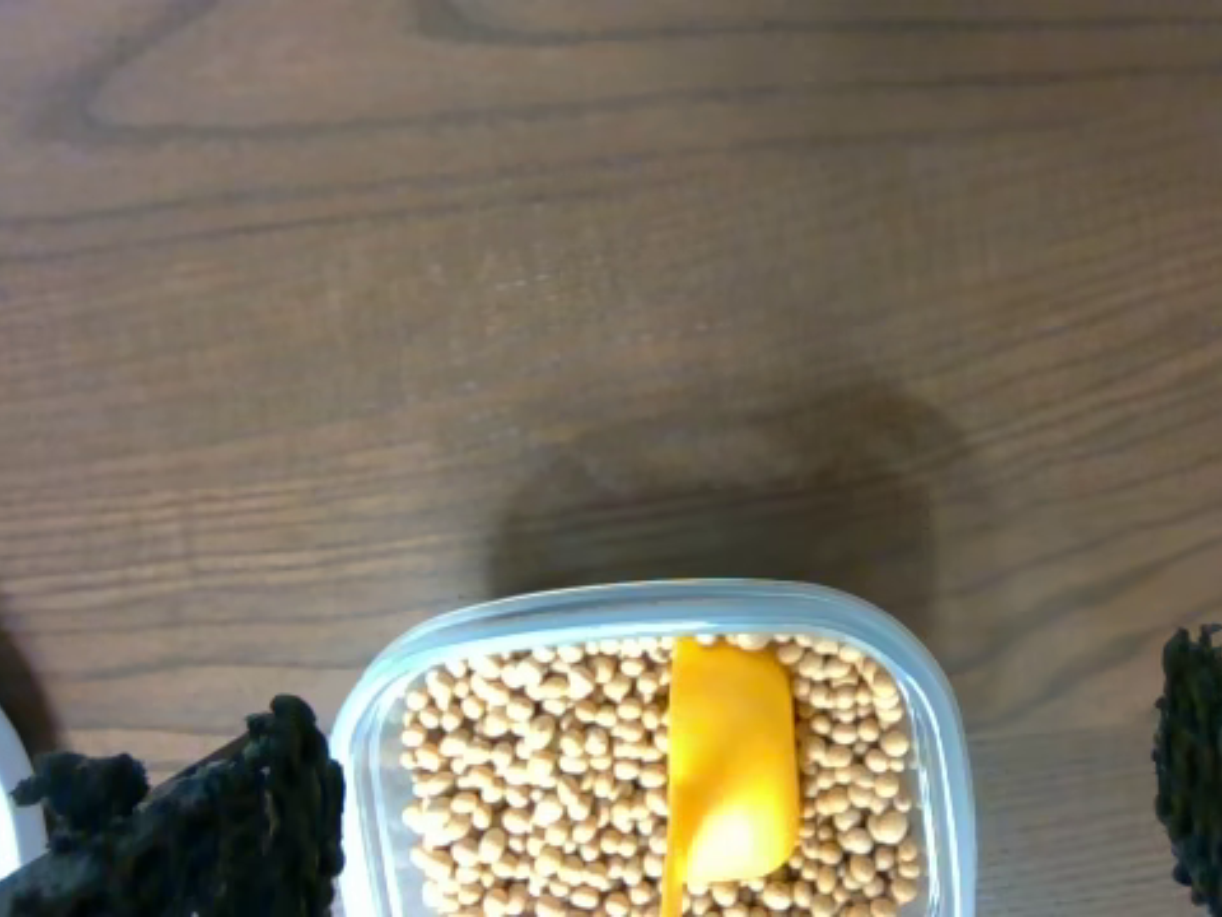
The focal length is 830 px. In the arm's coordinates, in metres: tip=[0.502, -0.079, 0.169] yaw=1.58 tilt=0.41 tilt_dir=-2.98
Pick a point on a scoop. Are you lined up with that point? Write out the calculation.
Scoop: pixel (731, 724)
Where the gripper would land: (747, 583)
Offset right in the picture ≈ -0.004 m
Offset up in the picture ≈ -0.036 m
Picture right, in the arm's axes = (cos(yaw), sin(yaw)) = (cos(1.58), sin(1.58)) = (-0.009, 1.000)
Picture up, in the arm's axes = (-sin(yaw), cos(yaw)) = (-1.000, -0.009)
Move = offset right * picture right + offset up * picture up = -0.004 * (-0.009, 1.000) + (-0.036) * (-1.000, -0.009) = (0.036, -0.004) m
New position = tip + move = (0.502, -0.079) + (0.036, -0.004) = (0.538, -0.083) m
Distance to move = sqrt(0.036^2 + (-0.004)^2) = 0.036 m
Lined up (within 0.02 m)? 0.036 >= 0.02, so no
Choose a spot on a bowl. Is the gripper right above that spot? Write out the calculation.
Bowl: pixel (691, 607)
Where the gripper would land: (747, 583)
Offset right in the picture ≈ -0.014 m
Offset up in the picture ≈ -0.006 m
Picture right, in the arm's axes = (cos(yaw), sin(yaw)) = (cos(1.58), sin(1.58)) = (-0.009, 1.000)
Picture up, in the arm's axes = (-sin(yaw), cos(yaw)) = (-1.000, -0.009)
Move = offset right * picture right + offset up * picture up = -0.014 * (-0.009, 1.000) + (-0.006) * (-1.000, -0.009) = (0.006, -0.014) m
New position = tip + move = (0.502, -0.079) + (0.006, -0.014) = (0.508, -0.093) m
Distance to move = sqrt(0.006^2 + (-0.014)^2) = 0.015 m
Lined up (within 0.02 m)? 0.015 < 0.02, so yes
